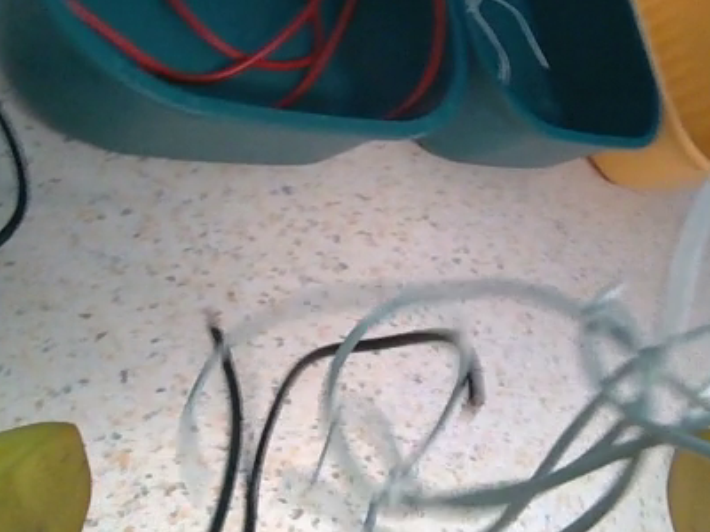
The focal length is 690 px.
Operator: Quick sanity check: the orange tray at pixel (670, 54) more than 100cm out from the camera? Yes or no?
Robot: no
Operator: From where the camera is, is the spot at pixel (602, 325) the more distant one compared to the spot at pixel (455, 96)? Yes or no?
Robot: yes
Operator: Which sits closer to the camera, the spot at pixel (15, 243) or the spot at pixel (506, 348), in this frame?
Robot: spot at pixel (15, 243)
Operator: nearer the camera? the spot at pixel (446, 156) or the spot at pixel (378, 366)
Robot: spot at pixel (378, 366)
Operator: Give me the range from the camera to the spot at pixel (572, 282). Report lengths in cm. Just the number.
Robot: 38.6
